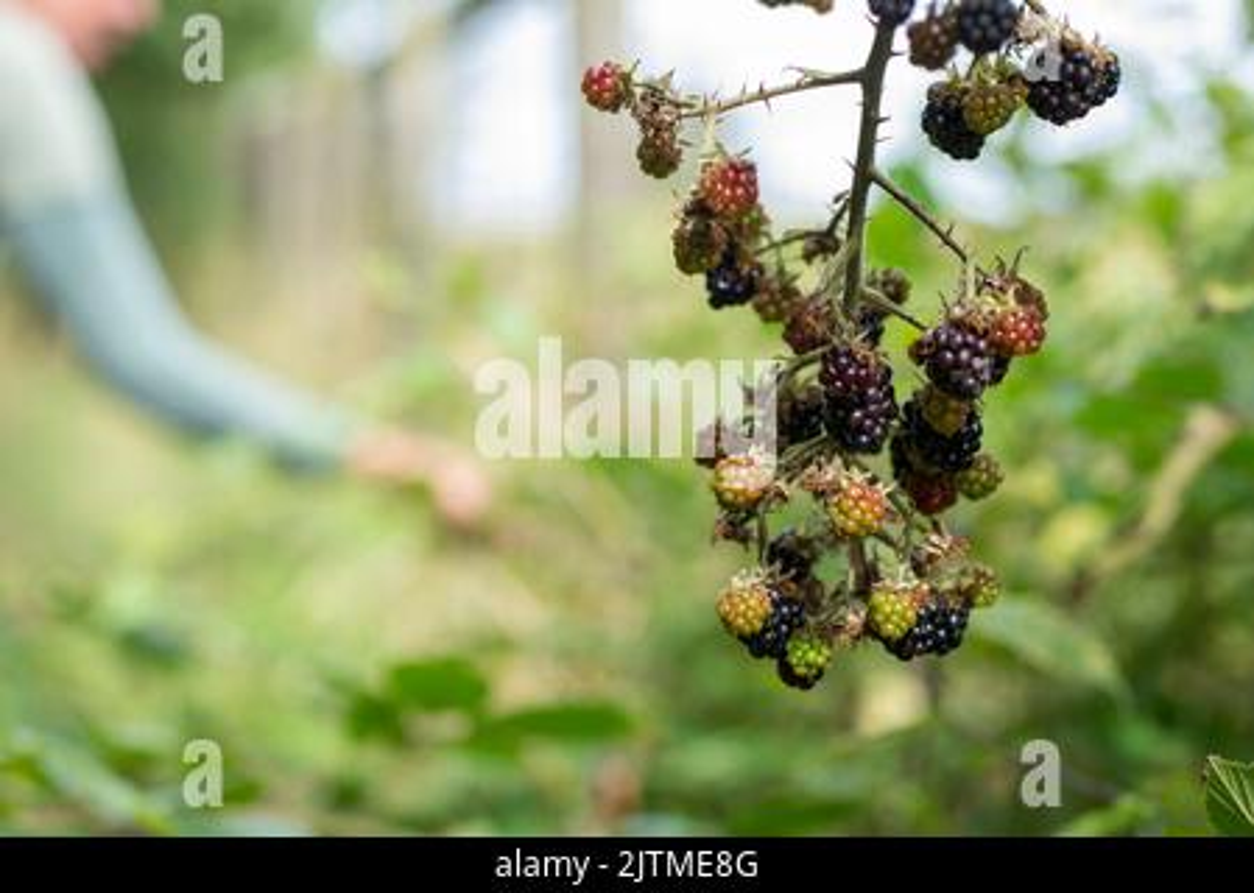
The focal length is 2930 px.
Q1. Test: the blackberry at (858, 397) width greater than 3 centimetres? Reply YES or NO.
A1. NO.

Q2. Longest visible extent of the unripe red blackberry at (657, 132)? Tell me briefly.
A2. It measures roughly 2.0 centimetres.

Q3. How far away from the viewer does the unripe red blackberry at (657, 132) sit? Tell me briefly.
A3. The depth is 63.9 centimetres.

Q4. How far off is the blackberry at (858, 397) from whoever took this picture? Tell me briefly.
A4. That's 62.0 centimetres.

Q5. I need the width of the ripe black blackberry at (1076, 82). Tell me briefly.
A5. 1.5 centimetres

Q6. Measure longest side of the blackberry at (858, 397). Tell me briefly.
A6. Looks like 2.3 centimetres.

